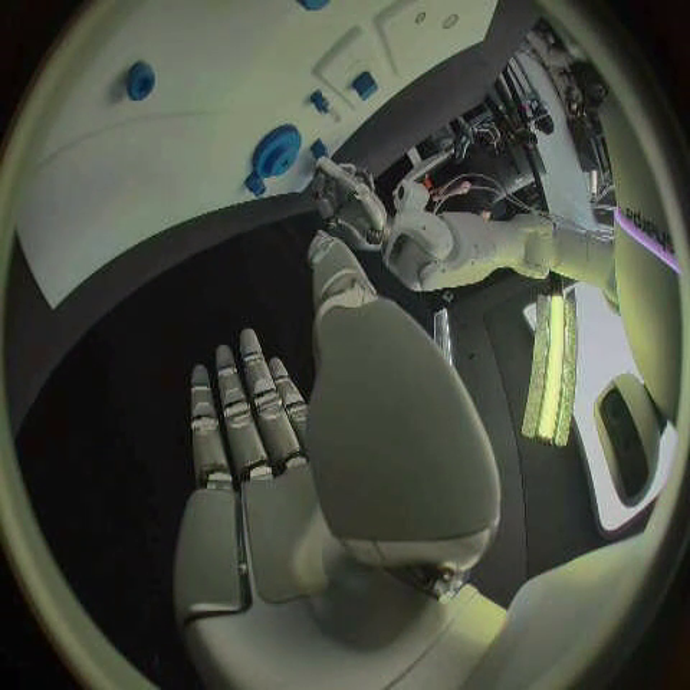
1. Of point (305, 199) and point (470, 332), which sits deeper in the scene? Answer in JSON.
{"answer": "point (470, 332)"}
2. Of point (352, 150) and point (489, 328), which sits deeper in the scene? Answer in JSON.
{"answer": "point (489, 328)"}
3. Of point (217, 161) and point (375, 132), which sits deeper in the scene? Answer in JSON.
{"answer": "point (375, 132)"}
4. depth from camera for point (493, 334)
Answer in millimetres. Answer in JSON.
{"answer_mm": 2030}
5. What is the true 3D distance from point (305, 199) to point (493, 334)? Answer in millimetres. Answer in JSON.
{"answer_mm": 2635}
